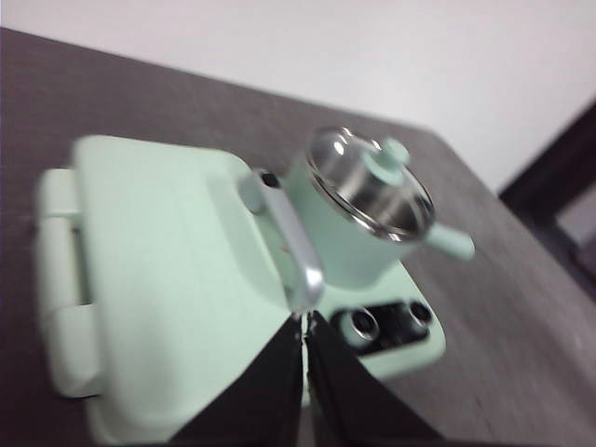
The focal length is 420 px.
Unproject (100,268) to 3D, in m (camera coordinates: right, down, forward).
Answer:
(-0.138, 0.030, 0.286)

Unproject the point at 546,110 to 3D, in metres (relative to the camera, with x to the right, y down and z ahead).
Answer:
(0.702, -0.331, 1.239)

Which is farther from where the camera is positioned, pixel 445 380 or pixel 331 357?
pixel 445 380

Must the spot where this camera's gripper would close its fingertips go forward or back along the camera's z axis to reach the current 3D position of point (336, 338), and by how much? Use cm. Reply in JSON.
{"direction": "back", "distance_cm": 2.1}

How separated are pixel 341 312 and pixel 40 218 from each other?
0.257 metres

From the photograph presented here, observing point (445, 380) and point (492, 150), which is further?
point (492, 150)

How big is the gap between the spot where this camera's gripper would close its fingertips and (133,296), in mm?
196

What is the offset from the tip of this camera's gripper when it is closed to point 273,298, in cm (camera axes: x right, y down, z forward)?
(-2.6, 3.0, 21.4)

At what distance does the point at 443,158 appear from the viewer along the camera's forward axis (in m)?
1.006

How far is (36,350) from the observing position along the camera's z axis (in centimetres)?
31.2

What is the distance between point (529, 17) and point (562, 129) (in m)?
0.534

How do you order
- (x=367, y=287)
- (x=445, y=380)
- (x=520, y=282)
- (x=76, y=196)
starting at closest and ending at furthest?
(x=76, y=196), (x=367, y=287), (x=445, y=380), (x=520, y=282)

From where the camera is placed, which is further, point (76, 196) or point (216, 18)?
point (216, 18)

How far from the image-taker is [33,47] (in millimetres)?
553

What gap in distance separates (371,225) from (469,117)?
884 millimetres

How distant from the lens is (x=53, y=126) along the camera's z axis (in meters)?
0.474

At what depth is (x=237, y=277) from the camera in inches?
13.11

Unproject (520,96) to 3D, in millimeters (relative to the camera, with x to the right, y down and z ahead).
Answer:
(575, -342, 1137)

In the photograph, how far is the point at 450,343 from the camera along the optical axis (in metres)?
0.546

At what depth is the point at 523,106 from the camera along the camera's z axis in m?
1.179

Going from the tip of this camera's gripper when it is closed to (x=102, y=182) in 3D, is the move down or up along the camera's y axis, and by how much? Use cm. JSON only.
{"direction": "up", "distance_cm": 6.2}

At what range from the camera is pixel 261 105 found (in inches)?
29.31

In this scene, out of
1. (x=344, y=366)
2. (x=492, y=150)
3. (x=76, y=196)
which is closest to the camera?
(x=344, y=366)

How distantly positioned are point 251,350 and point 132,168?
187 mm

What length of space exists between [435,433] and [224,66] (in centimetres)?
74.3

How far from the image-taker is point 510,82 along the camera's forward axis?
1079 mm

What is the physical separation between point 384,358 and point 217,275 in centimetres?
17.4
